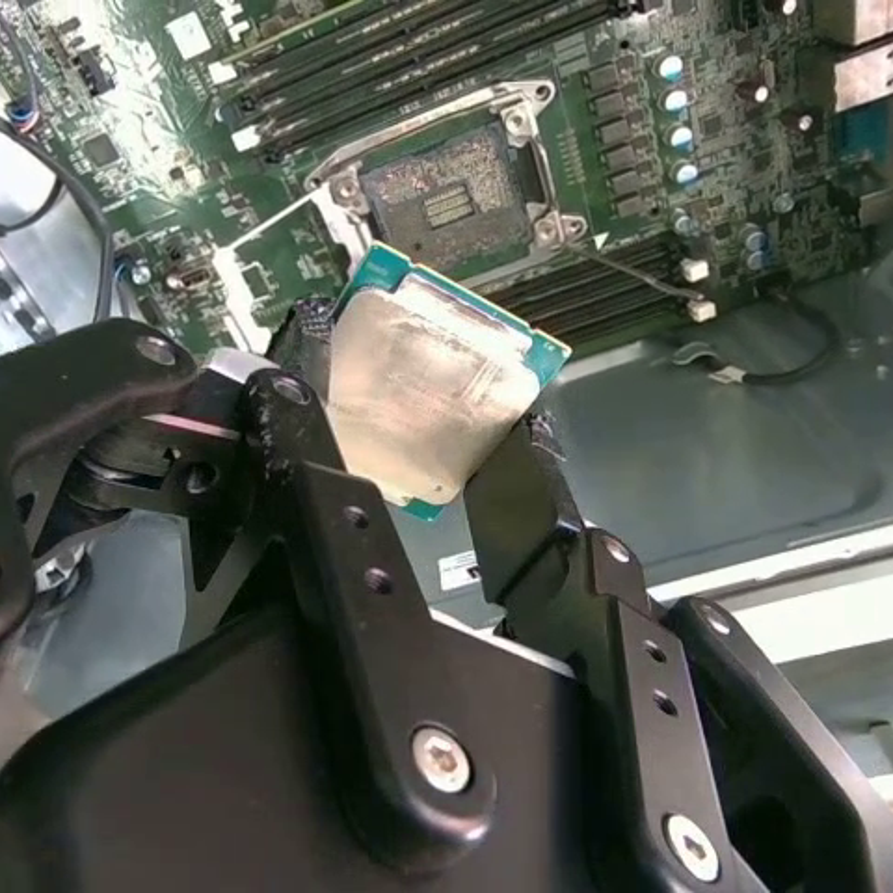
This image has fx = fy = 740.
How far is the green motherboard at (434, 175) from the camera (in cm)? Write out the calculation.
Physical span ≈ 31.2 cm
Edge pixels: (80, 175), (862, 175)
Apparent span = 862 - 80 = 782 px
Distance = focal length · physical span / apparent span = 740 · 31.2 / 782 = 29.5 cm
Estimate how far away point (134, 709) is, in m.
0.061
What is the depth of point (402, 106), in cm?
28.1
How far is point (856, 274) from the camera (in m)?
0.311
